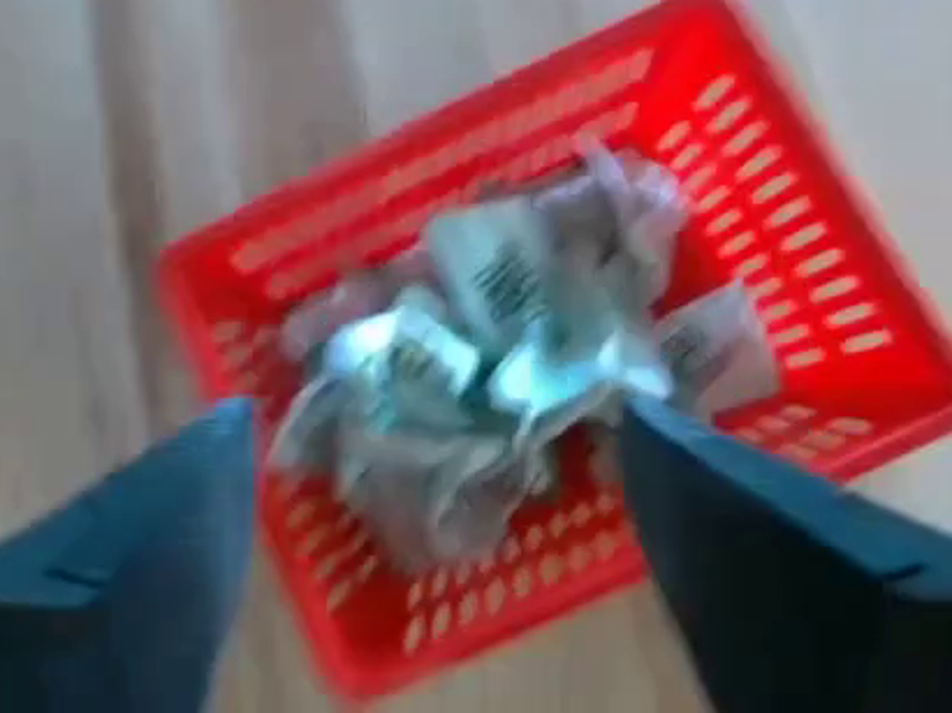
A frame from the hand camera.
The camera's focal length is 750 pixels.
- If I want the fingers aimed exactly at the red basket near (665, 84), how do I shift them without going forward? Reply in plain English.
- 2.7 inches to the right and 1.5 inches up to line up with the red basket.
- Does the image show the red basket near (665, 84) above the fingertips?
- Yes.
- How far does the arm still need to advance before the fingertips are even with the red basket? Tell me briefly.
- The red basket is 4.4 inches ahead.
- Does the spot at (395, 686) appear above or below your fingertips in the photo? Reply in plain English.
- In the photo, the spot at (395, 686) is below the fingertips.
